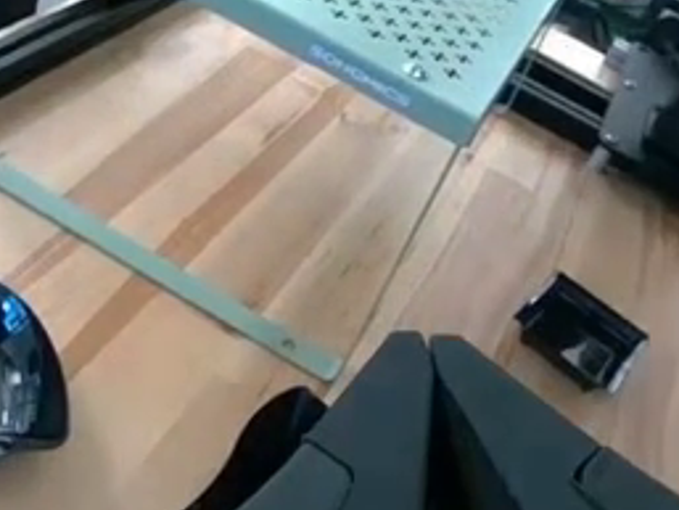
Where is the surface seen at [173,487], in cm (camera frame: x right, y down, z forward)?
(-6.3, 8.8, 32.8)

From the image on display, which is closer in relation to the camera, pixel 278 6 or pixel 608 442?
pixel 278 6

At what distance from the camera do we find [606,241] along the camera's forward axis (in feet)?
1.790

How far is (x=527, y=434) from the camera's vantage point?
0.077m

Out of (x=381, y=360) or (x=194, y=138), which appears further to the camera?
(x=194, y=138)

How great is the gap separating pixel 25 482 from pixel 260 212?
193 mm

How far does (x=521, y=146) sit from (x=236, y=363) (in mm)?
304

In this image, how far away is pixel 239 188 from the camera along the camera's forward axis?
46.4 cm

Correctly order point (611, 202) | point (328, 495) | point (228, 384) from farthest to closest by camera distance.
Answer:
point (611, 202) → point (228, 384) → point (328, 495)

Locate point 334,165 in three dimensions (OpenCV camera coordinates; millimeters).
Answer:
(-3, -54, 509)

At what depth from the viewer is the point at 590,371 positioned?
44.0 cm

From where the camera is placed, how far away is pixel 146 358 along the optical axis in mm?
367

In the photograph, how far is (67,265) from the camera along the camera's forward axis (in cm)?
38.8

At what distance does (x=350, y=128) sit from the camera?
54.2 centimetres

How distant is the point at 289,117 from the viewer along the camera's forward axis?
531 millimetres

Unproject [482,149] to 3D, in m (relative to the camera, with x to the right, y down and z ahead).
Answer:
(0.097, -0.072, 0.577)

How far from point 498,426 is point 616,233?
1.665 ft

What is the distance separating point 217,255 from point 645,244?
0.294m

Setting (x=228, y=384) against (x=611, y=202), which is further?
(x=611, y=202)

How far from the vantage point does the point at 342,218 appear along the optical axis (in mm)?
477

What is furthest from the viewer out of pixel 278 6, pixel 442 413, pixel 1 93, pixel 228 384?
pixel 1 93

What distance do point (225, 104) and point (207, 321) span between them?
0.174 m

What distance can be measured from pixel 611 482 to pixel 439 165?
0.486 meters
